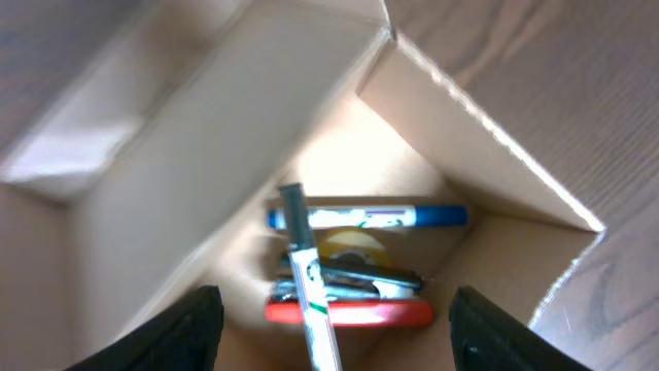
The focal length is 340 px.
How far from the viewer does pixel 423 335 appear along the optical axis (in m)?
0.204

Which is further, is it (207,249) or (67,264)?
(67,264)

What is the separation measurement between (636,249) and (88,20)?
0.440 m

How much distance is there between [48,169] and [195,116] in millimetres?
106

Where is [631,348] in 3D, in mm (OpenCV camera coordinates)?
(240, 131, 266)

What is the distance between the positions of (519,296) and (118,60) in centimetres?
28.2

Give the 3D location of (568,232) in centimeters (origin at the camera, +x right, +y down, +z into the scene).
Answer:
(11.9, 2.3, 16.6)

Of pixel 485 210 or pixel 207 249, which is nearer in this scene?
pixel 207 249

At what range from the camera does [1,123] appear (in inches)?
8.66

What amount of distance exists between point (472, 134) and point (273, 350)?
19.5 centimetres

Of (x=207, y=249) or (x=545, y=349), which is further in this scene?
(x=207, y=249)

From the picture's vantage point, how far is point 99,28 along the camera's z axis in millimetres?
223

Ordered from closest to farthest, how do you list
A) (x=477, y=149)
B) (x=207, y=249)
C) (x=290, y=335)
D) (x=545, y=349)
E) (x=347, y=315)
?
(x=545, y=349)
(x=207, y=249)
(x=477, y=149)
(x=347, y=315)
(x=290, y=335)

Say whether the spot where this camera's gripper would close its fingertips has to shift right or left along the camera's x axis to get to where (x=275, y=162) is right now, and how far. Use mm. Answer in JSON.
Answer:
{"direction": "left", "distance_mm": 22}

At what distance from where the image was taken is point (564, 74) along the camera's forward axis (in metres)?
0.253

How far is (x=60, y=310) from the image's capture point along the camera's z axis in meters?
0.152

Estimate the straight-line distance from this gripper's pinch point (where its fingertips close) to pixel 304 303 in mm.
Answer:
101

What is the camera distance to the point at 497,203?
213 millimetres

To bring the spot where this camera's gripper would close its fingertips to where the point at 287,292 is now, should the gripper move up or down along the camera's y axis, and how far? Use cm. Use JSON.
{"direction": "down", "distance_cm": 3.1}

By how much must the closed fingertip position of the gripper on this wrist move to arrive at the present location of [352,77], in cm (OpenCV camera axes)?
(1.0, -7.8, 4.3)

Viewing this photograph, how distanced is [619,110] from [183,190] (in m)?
0.316

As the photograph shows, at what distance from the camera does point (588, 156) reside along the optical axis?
25.7cm

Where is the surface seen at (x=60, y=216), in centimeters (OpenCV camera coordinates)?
(-17.1, 2.0, 20.8)

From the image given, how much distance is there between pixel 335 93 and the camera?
0.446 ft

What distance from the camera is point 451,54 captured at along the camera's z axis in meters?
0.245

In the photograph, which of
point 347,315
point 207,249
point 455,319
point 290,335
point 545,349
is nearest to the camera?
point 545,349

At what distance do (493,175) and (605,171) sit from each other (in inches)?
5.87
